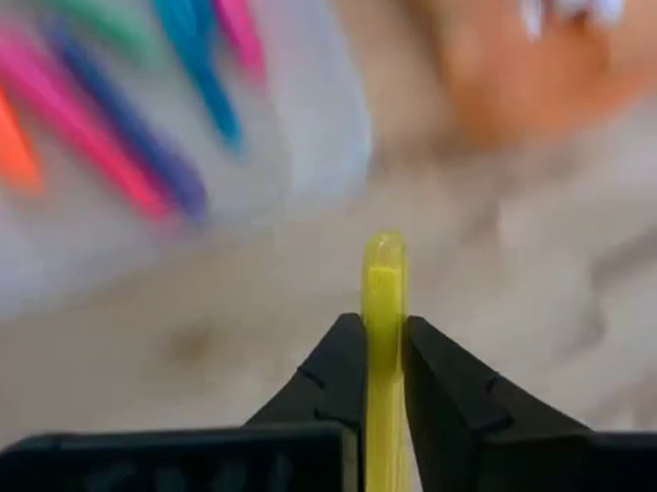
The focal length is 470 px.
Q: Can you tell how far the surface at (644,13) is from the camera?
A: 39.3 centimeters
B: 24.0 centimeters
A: B
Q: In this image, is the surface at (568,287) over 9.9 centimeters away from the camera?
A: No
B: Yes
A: B
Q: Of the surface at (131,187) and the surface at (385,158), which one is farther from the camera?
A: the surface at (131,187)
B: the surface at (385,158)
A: B
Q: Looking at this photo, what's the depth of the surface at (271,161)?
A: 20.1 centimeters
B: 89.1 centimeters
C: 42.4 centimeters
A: A
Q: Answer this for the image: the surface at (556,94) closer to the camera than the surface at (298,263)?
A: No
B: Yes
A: A
